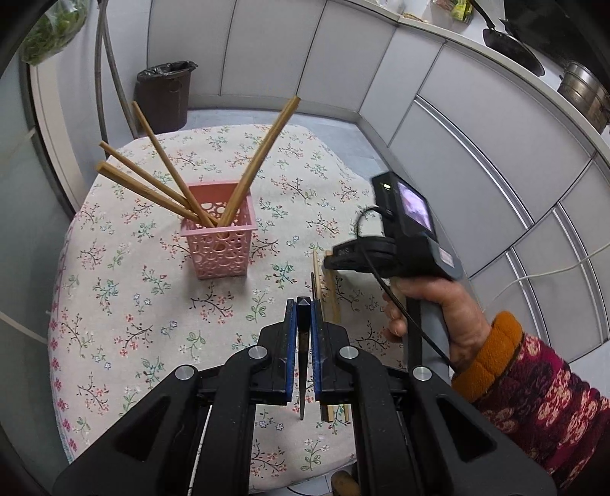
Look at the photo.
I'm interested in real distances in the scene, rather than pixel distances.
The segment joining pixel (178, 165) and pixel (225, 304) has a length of 11.3 in.
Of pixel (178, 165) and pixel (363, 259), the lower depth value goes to pixel (363, 259).
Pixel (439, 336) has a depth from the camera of 7.2 in.
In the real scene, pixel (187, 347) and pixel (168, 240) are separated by 6.2 in, point to point.
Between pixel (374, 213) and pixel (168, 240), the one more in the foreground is pixel (168, 240).
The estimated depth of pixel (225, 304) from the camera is 11.0 in.
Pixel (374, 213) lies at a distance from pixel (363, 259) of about 10.0 in.
